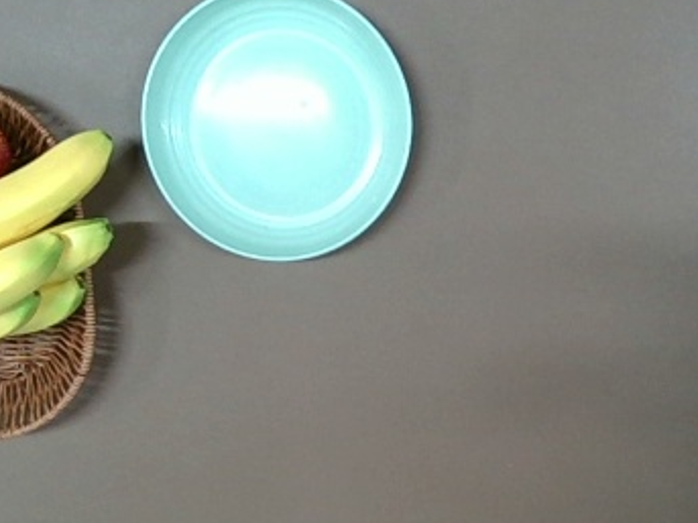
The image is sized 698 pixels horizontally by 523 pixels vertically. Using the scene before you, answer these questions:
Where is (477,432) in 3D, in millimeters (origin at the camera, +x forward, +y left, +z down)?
(627, -104, 139)

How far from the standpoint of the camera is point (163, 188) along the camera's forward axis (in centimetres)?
59.6

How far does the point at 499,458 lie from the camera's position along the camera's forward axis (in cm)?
62.8

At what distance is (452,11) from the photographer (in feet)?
1.912

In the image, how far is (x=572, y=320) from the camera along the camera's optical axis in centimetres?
60.5

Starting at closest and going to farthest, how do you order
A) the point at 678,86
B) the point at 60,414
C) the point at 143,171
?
the point at 678,86
the point at 143,171
the point at 60,414

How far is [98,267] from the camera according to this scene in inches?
25.29

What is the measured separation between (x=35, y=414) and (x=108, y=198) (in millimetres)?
180

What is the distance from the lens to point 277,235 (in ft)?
1.991

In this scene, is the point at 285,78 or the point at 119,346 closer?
the point at 285,78

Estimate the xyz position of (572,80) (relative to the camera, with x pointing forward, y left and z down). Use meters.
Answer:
(0.580, -0.166, -0.133)

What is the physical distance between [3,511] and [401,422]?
355 millimetres

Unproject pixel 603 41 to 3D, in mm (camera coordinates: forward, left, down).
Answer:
(573, -186, -161)

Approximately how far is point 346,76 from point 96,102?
193 mm

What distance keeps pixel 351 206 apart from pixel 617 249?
20.6 cm

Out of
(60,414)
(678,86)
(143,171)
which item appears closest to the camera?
(678,86)

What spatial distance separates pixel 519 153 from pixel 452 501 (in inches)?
11.29

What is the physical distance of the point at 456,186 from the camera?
0.601m

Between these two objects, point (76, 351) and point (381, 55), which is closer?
point (381, 55)

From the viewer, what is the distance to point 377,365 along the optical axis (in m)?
0.628

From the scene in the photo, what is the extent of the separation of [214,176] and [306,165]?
0.231ft

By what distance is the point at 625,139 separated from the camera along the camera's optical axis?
58.1 centimetres
